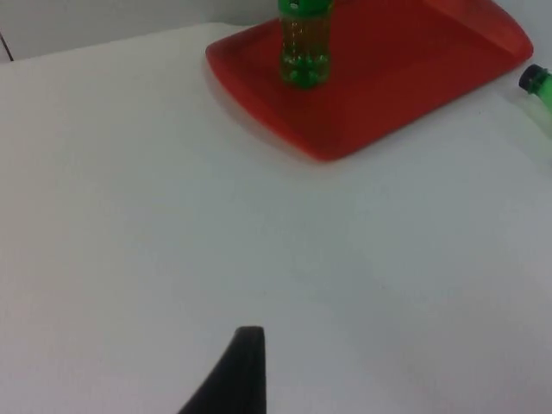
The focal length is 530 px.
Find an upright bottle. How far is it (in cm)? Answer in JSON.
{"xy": [304, 47], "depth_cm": 59.8}
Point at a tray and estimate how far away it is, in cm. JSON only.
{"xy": [397, 78], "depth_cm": 65.2}
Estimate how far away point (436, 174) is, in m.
0.552
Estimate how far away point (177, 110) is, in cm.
62.1
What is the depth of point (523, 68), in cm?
66.9
